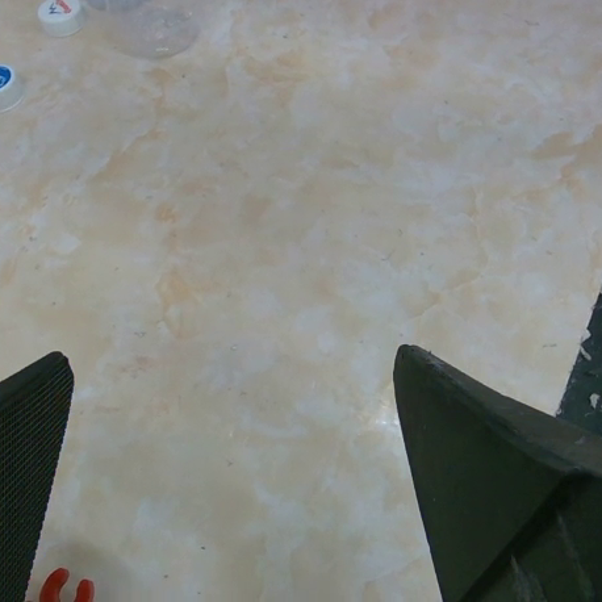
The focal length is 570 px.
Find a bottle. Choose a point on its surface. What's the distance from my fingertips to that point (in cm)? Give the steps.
Where the fingertips would meet: pixel (233, 360), depth: about 14.9 cm
Bottle: pixel (145, 0), depth: about 40.9 cm
Ahead = object depth - fingertip depth = 40.9 - 14.9 = 26.0 cm
Right of the fingertips: about -6.4 cm
Down from the fingertips: about -22.6 cm
Straight-line distance = sqrt(ahead^2 + right^2 + down^2) = sqrt(26.0^2 + (-6.4)^2 + (-22.6)^2) = 35.0 cm
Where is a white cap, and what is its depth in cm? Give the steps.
Pixel: (59, 11)
Edge pixels: (41, 24), (81, 8)
Size in pixels = sqrt((81 - 41)^2 + (24 - 8)^2) = 43 px
Actual size: about 3.0 cm
Distance from the camera = focal length * actual size / size in pixels = 570 * 3.0 / 43 = 39.8 cm
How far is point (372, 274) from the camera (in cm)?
27.6
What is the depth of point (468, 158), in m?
0.307
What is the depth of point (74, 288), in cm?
28.9
